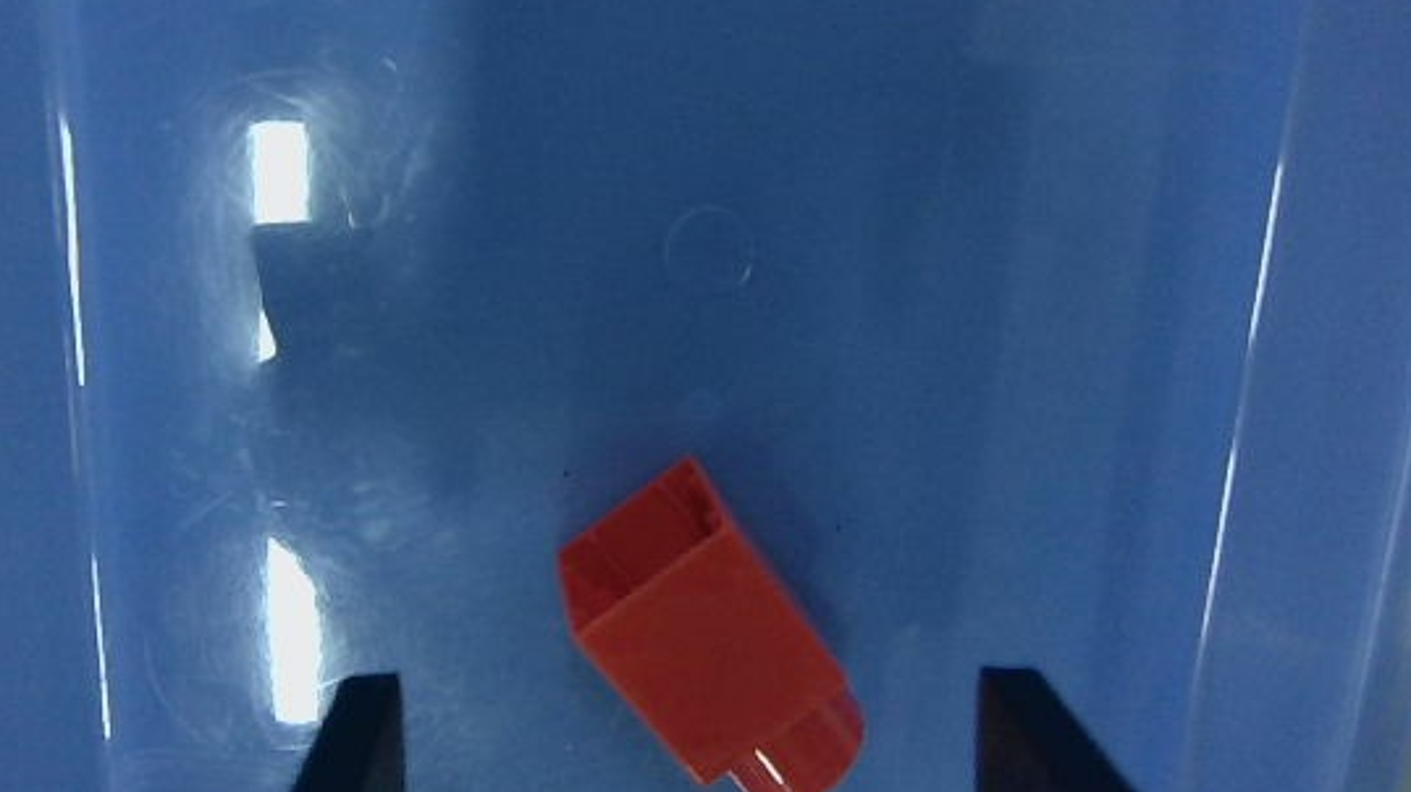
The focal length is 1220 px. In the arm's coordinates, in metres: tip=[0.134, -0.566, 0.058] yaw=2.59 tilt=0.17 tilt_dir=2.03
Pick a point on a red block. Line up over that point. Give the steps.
Red block: at (701, 638)
Going straight down, the gripper lands at: (639, 602)
Offset right in the image ≈ 0.011 m
Offset up in the image ≈ -0.008 m
Image right, in the arm's axes = (cos(yaw), sin(yaw)) = (cos(2.59), sin(2.59)) = (-0.852, 0.524)
Image up, in the arm's axes = (-sin(yaw), cos(yaw)) = (-0.524, -0.852)
Move = offset right * image right + offset up * image up = 0.011 * (-0.852, 0.524) + (-0.008) * (-0.524, -0.852) = (-0.005, 0.013) m
Target = tip + move = (0.134, -0.566) + (-0.005, 0.013) = (0.129, -0.553) m
Length of the move = sqrt((-0.005)^2 + 0.013^2) = 0.014 m
Already lined up (within 0.02 m)? 0.014 < 0.02, so yes
